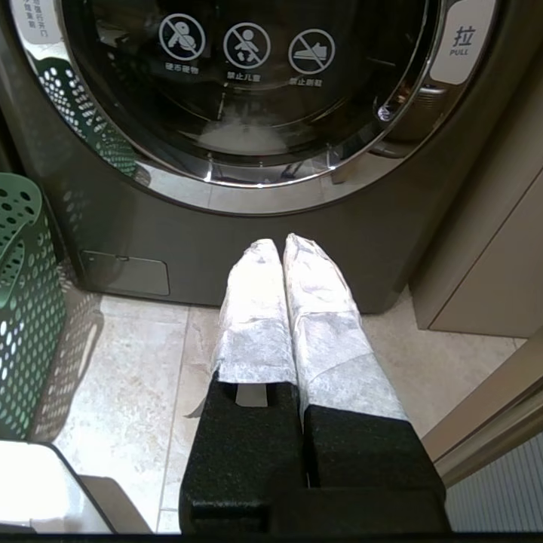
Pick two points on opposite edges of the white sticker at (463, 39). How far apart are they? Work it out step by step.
Physical span ≈ 4.6 cm
Endpoints: (443, 33), (482, 45)
Apparent span = √((482 - 443)² + (45 - 33)²) = 41 px
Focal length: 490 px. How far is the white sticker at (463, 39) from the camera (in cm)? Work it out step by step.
Depth = focal length · physical span / apparent span = 490 · 4.6 / 41 = 55.0 cm
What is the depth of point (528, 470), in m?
0.457
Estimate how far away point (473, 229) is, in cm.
77.6
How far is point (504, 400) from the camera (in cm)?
45.9
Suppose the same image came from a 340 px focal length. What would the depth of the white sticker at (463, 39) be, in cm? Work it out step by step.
Depth = focal length · physical span / apparent span = 340 · 4.6 / 41 = 38.1 cm
